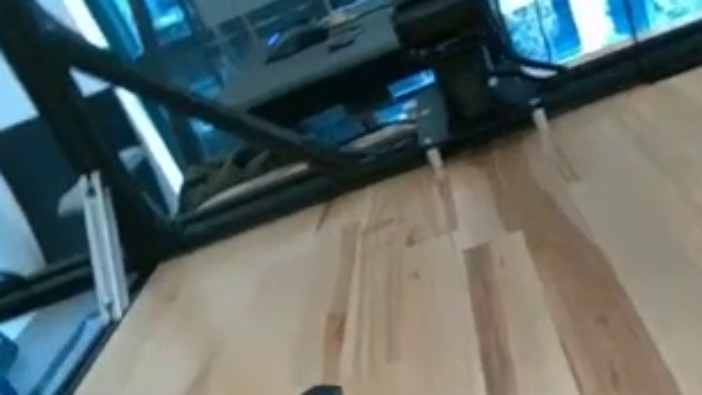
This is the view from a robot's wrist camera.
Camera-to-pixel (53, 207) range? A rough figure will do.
374 cm
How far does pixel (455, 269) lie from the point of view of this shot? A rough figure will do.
51 cm
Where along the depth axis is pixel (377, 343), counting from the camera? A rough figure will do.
47 cm
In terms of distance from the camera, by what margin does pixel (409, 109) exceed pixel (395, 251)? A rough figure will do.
30 cm
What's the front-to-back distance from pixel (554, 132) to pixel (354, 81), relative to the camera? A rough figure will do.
42 cm
